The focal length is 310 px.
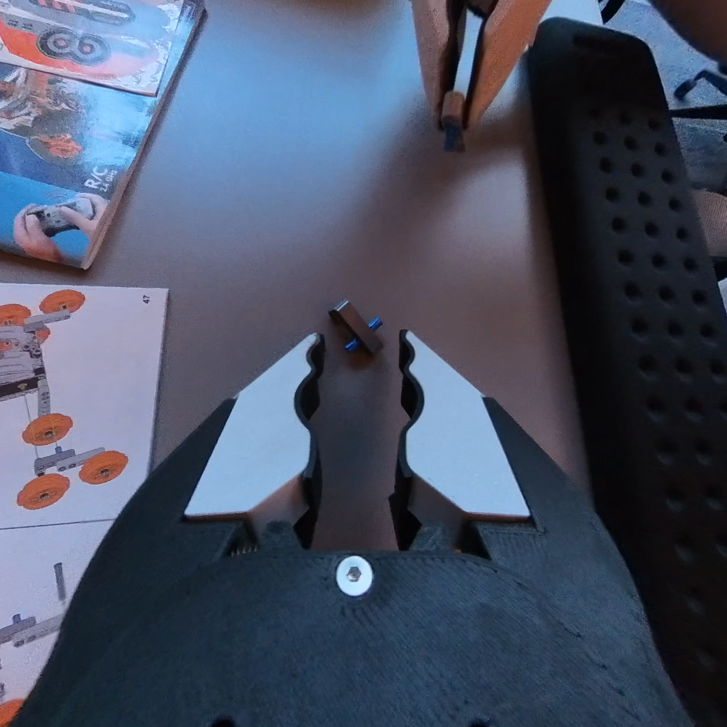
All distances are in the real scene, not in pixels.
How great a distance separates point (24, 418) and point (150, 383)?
47 mm

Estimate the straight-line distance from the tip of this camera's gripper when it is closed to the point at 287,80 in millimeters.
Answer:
170

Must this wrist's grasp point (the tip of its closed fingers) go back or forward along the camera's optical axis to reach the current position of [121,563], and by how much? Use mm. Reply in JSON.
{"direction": "back", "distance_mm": 97}

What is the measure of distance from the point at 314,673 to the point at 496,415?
7.0 centimetres

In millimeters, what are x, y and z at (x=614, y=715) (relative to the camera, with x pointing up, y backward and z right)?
(-43, -37, 31)

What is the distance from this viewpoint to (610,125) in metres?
0.20

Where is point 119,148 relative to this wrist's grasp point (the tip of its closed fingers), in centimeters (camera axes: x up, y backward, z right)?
(9.6, -0.4, -12.5)

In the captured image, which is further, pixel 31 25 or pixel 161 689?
pixel 31 25

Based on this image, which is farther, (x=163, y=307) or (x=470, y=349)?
(x=470, y=349)

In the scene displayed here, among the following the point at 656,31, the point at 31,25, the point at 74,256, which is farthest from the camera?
the point at 656,31

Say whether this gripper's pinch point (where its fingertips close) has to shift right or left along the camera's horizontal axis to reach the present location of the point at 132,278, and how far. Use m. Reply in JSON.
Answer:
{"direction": "left", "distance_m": 0.111}

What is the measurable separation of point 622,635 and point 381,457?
108 mm

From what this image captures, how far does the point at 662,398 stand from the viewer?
161 mm

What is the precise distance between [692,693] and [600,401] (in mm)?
126

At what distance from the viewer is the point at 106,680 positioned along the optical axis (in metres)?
0.04

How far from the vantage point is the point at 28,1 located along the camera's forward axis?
166 millimetres

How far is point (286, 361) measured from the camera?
0.11 m

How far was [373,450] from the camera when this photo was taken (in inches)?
5.91

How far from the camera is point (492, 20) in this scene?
109mm

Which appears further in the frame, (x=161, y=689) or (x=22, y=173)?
(x=22, y=173)

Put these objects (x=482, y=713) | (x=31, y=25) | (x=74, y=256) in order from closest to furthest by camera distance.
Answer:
(x=482, y=713) → (x=74, y=256) → (x=31, y=25)

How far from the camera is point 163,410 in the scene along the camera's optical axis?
0.14m

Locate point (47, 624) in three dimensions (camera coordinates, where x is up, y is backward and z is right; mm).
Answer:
(-94, -110, -114)

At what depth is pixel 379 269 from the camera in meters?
0.17

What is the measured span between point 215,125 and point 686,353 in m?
0.29

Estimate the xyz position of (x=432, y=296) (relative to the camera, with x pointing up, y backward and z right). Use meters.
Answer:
(0.038, -0.174, 0.039)

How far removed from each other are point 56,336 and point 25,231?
5.1 cm
